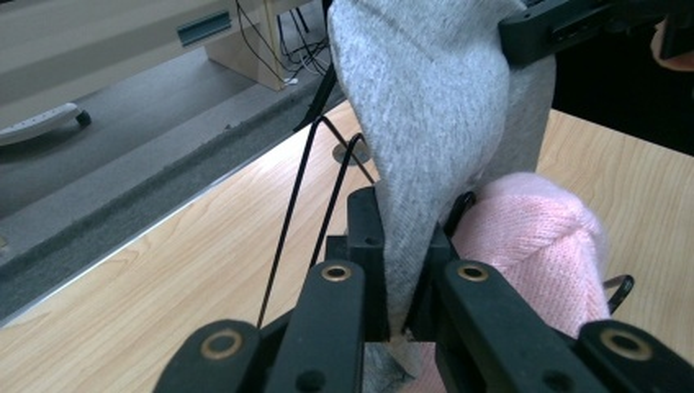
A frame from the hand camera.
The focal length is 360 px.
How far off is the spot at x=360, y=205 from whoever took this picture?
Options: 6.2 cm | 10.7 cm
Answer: 10.7 cm
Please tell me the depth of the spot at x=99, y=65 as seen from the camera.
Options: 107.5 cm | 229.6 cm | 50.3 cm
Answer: 107.5 cm
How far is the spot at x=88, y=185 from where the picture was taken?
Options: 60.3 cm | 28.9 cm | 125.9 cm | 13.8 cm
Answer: 125.9 cm
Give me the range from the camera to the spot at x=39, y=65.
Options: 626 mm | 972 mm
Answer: 972 mm
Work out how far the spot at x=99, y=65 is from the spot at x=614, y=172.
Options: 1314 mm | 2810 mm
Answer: 1314 mm
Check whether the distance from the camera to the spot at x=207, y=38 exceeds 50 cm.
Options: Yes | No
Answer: Yes
